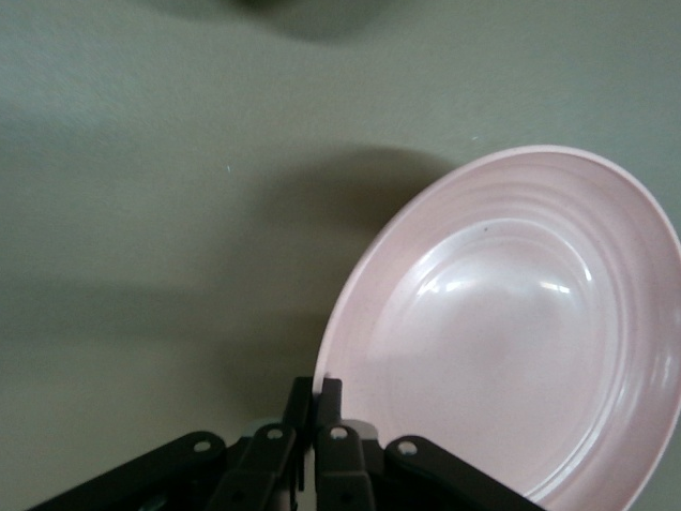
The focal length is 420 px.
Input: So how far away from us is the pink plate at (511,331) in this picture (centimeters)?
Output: ~18.3 centimetres
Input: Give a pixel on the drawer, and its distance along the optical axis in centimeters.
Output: Drawer not visible
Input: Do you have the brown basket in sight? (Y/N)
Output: N
